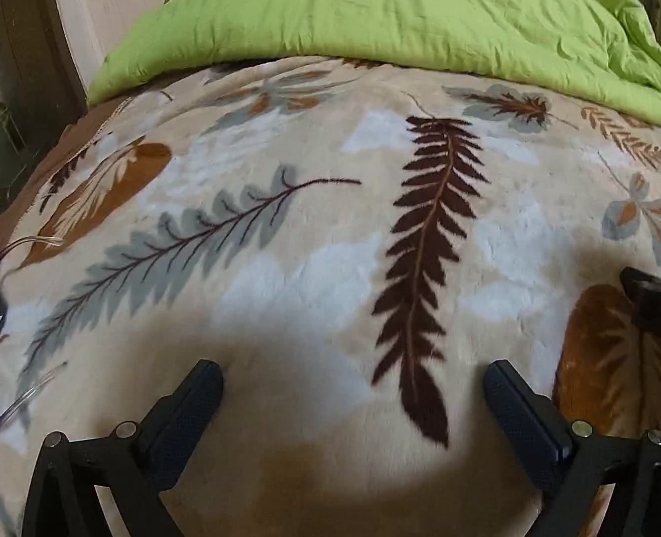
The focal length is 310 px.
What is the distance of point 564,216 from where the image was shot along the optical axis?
154 millimetres

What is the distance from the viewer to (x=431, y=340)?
0.366 feet

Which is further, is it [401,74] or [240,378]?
[401,74]

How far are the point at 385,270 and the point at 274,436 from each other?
0.082 m

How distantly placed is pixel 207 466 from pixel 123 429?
3.6cm

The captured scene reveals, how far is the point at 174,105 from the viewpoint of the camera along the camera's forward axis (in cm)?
28.8

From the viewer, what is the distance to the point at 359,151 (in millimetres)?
175

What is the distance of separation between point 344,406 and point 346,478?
0.084ft

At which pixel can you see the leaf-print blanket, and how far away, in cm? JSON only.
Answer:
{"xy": [306, 240], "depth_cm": 14.4}

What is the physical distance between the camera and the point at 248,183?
179mm

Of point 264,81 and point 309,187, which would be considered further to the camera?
point 264,81

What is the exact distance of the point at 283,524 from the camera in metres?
0.073

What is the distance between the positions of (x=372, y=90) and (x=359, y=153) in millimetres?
77

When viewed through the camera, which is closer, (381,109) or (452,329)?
(452,329)

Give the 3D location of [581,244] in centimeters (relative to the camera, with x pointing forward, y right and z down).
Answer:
(13.9, 14.9, -1.5)

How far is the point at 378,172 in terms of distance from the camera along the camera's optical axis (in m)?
0.168

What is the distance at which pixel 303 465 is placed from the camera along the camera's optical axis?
86mm

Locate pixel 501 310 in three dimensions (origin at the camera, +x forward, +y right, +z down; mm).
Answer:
(118, 73, 18)
